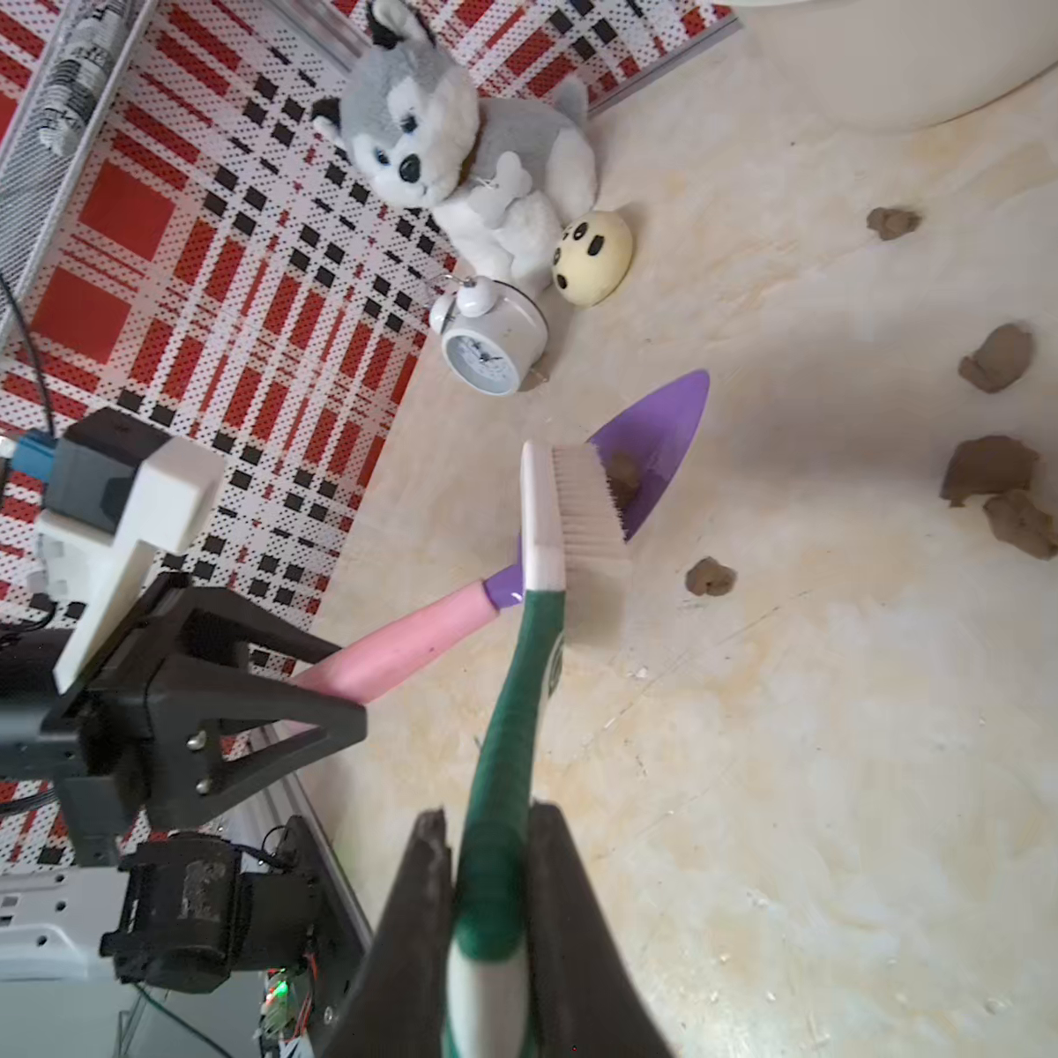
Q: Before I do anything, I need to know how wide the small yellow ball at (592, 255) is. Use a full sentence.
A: The small yellow ball at (592, 255) has a width of 5.7 cm.
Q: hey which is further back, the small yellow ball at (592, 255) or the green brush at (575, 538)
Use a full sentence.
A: Comparing the small yellow ball at (592, 255) with the green brush at (575, 538), the object at greater depth is the small yellow ball.
